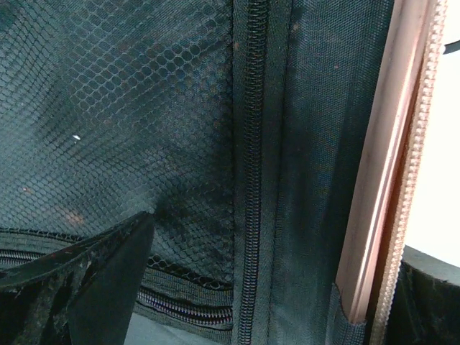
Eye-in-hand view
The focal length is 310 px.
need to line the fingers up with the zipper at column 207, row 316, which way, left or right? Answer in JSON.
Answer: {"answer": "left"}
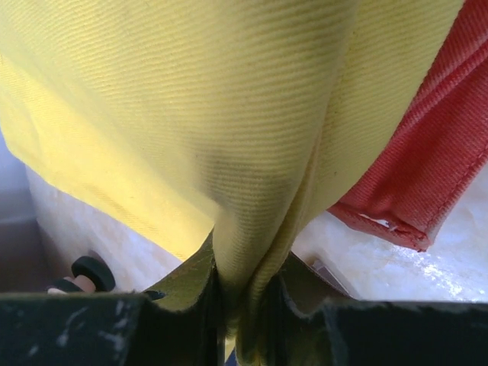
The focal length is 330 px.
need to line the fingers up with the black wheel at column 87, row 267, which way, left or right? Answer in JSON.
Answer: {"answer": "left"}
